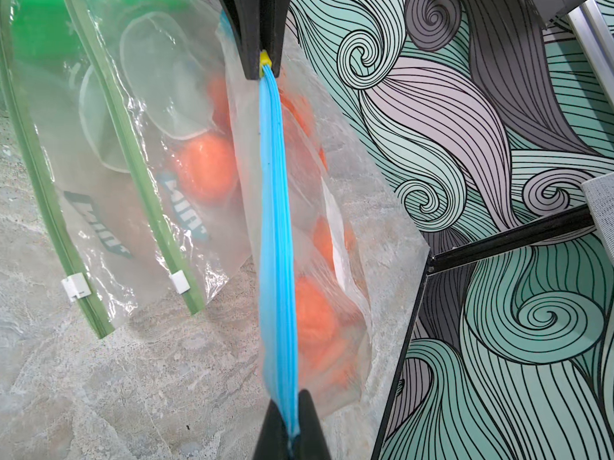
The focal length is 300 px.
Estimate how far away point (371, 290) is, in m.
0.554
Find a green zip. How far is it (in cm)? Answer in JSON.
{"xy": [26, 137], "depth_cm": 24.0}
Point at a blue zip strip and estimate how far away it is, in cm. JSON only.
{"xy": [278, 328], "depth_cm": 8.8}
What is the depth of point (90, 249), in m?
0.268
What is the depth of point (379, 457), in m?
0.451
